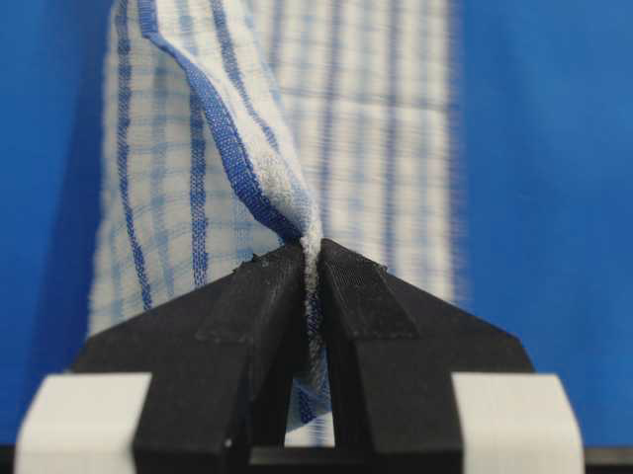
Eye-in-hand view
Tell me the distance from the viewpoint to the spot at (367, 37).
11.1 inches.
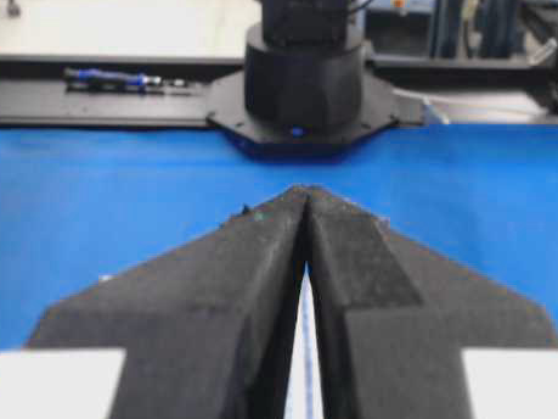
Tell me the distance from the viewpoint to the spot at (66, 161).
31.1 inches.
